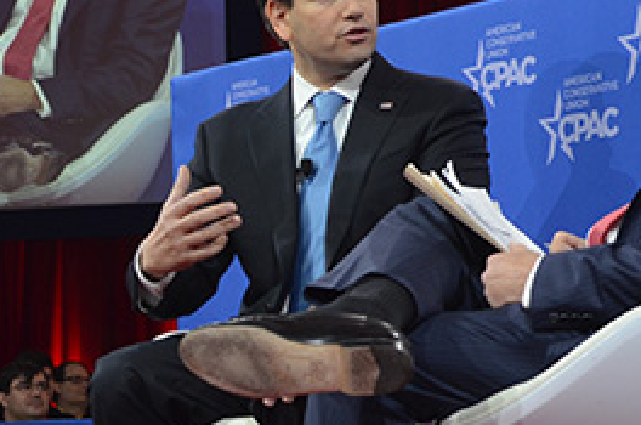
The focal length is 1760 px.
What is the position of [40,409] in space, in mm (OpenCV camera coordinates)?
(-1100, 771, 6852)

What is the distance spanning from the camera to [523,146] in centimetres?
308

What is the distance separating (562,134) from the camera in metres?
2.99

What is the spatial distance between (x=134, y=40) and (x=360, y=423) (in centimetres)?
604

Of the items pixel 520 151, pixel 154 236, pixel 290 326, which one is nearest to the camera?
pixel 290 326

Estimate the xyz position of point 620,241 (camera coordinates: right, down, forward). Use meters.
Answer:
(0.35, 0.03, 2.05)

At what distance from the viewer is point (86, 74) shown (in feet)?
25.9

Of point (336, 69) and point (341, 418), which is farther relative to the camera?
point (336, 69)

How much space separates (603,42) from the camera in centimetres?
292

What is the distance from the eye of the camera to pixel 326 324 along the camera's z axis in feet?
6.05

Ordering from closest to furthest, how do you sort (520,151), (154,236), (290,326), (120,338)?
(290,326)
(154,236)
(520,151)
(120,338)

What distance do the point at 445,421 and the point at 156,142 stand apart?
19.3 ft

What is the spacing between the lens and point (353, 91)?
8.67ft

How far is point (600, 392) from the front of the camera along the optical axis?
1830mm

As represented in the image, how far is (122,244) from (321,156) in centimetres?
698

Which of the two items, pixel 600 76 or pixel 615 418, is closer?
pixel 615 418

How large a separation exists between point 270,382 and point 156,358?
0.72 meters

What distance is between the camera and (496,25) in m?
3.14

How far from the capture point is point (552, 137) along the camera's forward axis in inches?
119

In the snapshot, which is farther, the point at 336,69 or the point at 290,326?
the point at 336,69

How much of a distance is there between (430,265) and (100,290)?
25.3 ft

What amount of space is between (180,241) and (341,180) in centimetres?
26

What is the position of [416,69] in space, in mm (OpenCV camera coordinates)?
(180, -268, 3325)
